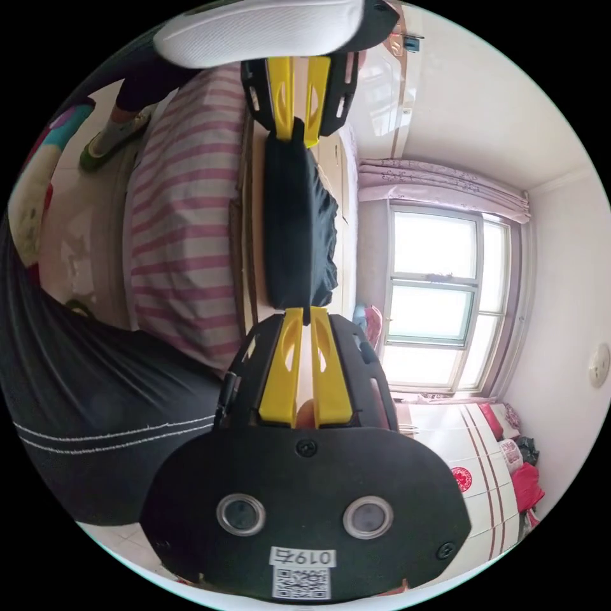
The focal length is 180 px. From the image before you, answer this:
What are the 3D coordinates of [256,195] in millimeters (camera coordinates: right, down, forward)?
(-72, -167, 225)

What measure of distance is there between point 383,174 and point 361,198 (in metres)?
0.585

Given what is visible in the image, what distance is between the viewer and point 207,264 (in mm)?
246

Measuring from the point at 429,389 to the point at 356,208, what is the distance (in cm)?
400.7

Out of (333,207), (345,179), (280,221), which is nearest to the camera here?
(280,221)

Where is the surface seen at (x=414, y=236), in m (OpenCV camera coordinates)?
(2.020, -1.357, 2.801)

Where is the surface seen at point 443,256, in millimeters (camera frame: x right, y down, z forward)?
(2608, -996, 2700)

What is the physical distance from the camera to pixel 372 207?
262.4 cm

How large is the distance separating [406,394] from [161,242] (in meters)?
4.333

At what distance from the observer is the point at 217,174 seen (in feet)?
0.706

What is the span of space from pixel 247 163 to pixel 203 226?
0.390ft

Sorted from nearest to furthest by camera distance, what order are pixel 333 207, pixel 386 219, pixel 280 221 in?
pixel 280 221 → pixel 333 207 → pixel 386 219

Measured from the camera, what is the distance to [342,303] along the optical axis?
3.946 feet

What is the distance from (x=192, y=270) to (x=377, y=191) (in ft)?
10.273

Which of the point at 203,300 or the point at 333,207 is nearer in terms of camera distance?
the point at 203,300

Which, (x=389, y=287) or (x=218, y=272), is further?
(x=389, y=287)

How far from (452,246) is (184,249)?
394.0 cm

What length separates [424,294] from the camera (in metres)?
2.992

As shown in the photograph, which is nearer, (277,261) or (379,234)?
(277,261)

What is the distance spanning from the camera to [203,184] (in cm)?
21.5

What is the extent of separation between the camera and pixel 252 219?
0.748ft

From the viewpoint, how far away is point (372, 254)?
9.516ft

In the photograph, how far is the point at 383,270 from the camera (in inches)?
115.65
